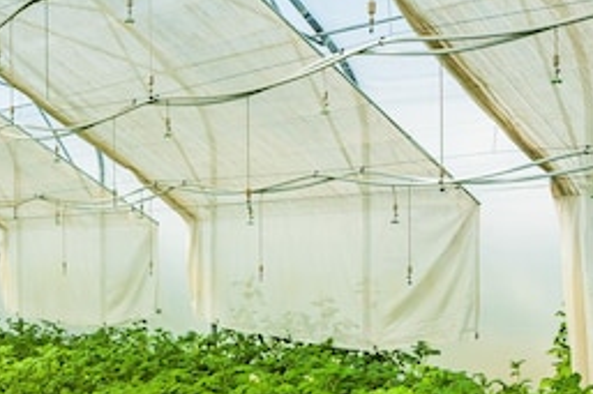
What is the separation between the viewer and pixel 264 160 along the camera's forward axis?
40.5 feet

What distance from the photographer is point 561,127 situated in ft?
31.1

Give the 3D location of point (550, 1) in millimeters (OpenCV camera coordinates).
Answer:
(2027, -1566, 8302)

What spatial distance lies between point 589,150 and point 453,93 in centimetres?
166

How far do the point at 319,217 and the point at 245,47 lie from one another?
8.73 ft

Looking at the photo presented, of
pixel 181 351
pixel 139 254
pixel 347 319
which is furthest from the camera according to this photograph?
pixel 139 254

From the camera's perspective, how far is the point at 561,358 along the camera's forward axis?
9920 mm

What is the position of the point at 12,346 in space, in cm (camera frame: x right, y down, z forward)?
(-332, 175, 1088)

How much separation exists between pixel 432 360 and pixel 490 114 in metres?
3.22

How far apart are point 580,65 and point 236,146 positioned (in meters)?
4.83

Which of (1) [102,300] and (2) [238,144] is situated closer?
(2) [238,144]

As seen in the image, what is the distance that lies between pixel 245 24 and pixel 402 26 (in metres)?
1.64

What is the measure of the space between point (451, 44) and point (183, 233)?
258 inches

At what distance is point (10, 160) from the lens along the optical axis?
1590 centimetres

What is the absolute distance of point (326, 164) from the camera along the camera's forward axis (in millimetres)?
11732

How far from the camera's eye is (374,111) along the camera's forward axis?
10648 mm

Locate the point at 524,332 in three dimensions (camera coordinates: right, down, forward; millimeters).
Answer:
(2440, 1484, 10638)

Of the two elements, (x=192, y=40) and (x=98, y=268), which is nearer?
(x=192, y=40)

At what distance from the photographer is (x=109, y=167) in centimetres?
1502

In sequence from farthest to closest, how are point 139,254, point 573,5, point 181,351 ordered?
point 139,254 → point 181,351 → point 573,5

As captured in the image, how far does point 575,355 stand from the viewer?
962cm

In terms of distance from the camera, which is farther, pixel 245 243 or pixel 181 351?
pixel 245 243

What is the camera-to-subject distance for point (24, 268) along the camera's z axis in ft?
58.2
